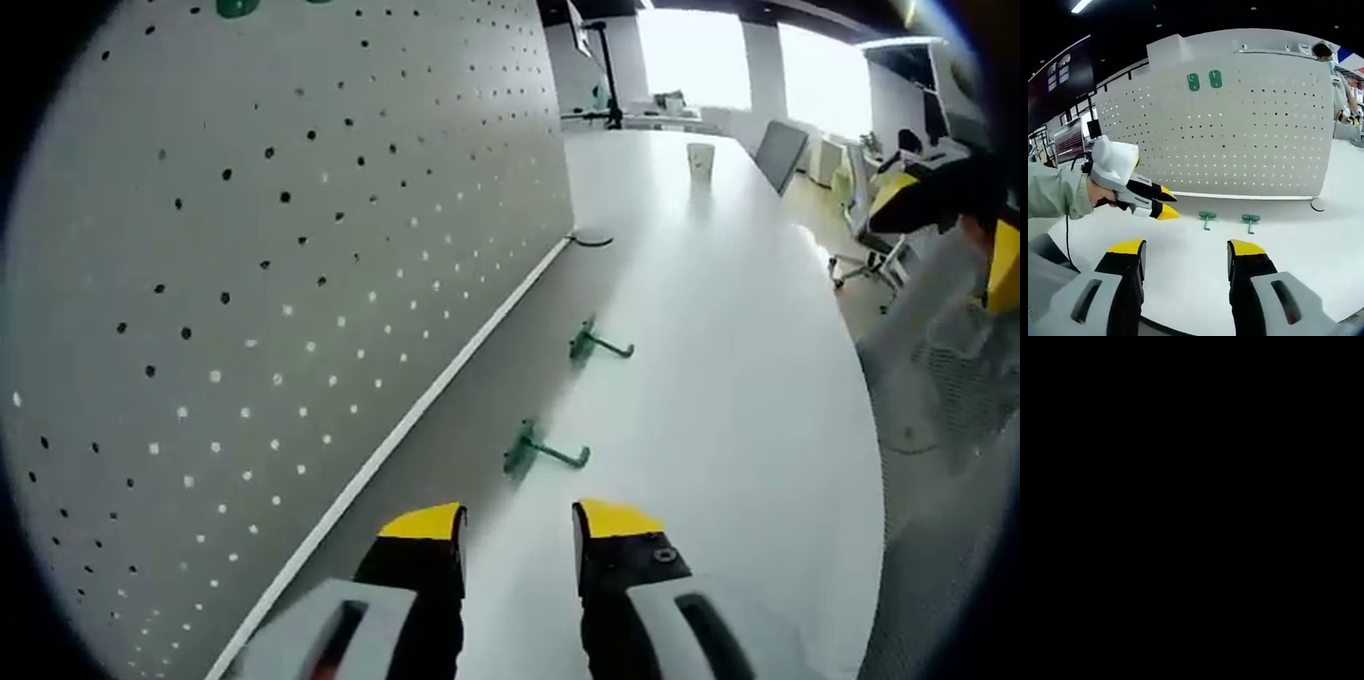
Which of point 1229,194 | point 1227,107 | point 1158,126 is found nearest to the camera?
point 1227,107

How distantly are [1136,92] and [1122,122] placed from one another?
4.19 inches

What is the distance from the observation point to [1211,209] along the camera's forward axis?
375mm

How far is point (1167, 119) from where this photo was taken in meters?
0.363

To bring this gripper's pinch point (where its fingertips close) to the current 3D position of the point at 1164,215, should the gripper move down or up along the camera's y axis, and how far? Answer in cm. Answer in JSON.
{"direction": "down", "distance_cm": 2.8}

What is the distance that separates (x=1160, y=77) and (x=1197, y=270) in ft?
1.413

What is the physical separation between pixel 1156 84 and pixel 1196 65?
0.377ft

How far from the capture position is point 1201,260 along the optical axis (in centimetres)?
24.0

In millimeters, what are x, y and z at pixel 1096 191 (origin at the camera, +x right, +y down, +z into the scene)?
(-161, 39, 201)

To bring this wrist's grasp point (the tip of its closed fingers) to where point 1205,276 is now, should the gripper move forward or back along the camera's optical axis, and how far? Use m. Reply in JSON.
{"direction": "forward", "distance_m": 0.080}

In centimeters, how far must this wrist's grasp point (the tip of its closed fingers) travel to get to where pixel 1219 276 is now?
15.5

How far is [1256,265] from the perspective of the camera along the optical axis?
6.4cm

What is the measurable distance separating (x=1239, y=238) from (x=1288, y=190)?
0.642ft

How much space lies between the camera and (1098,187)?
0.200 meters

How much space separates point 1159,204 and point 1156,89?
280 millimetres

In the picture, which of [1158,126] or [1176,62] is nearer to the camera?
[1158,126]

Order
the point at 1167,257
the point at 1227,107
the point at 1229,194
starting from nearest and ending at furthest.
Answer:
the point at 1167,257, the point at 1227,107, the point at 1229,194

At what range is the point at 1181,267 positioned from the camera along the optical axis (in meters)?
0.229

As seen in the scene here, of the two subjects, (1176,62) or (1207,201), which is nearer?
(1207,201)

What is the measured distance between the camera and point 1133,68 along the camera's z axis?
304.8 cm

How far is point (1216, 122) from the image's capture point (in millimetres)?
332

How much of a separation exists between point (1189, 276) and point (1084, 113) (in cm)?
612.6

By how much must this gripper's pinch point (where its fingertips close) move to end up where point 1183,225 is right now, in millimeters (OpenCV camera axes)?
(-29, 78, 207)

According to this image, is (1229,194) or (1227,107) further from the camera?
(1229,194)

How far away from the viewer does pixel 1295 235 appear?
24.5 centimetres

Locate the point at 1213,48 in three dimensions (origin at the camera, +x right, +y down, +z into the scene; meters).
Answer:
(0.371, -2.234, 2.079)

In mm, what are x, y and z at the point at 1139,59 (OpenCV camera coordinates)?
(-1373, -2807, 2856)
